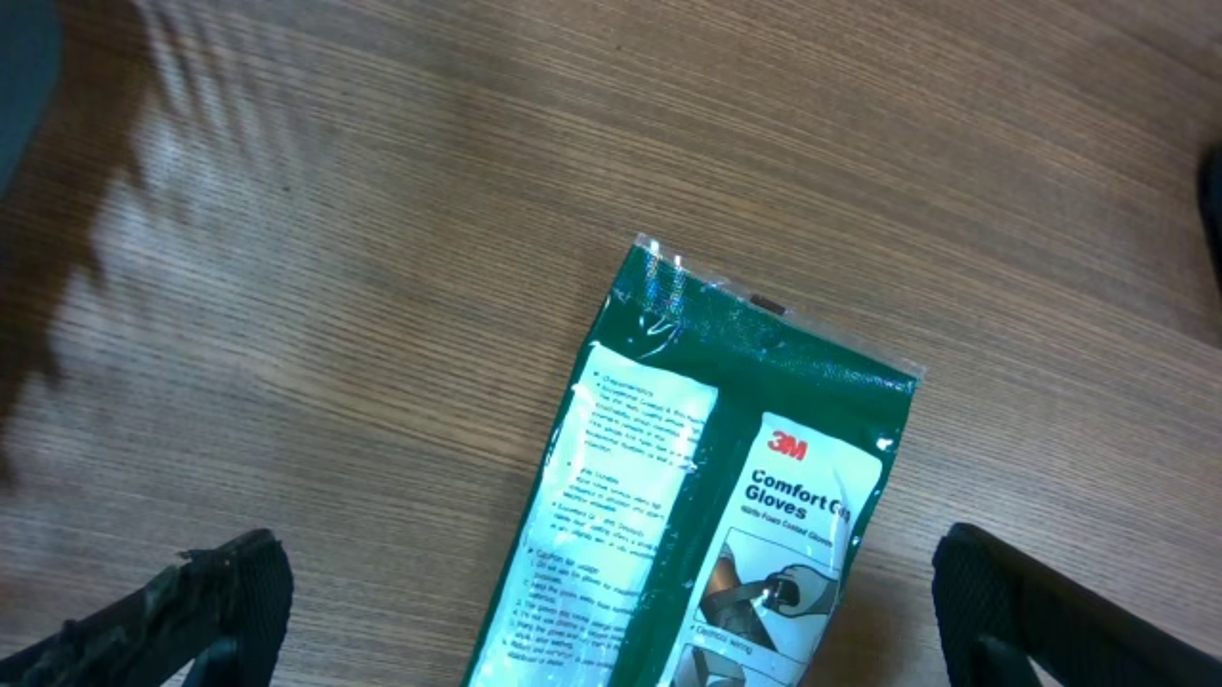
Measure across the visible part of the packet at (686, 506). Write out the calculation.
Actual size ≈ 13.0 cm
Edge pixels: (544, 456), (850, 565)
Apparent size = √((850 − 544)² + (565 − 456)²) = 325 px
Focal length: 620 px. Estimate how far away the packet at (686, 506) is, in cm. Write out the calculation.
Depth = focal length × actual size ÷ apparent size = 620 × 13.0 ÷ 325 = 24.8 cm
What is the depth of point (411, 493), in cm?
22.7
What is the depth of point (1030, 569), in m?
0.079
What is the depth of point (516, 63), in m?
0.245
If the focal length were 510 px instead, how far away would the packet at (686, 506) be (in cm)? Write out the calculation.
Depth = focal length × actual size ÷ apparent size = 510 × 13.0 ÷ 325 = 20.4 cm
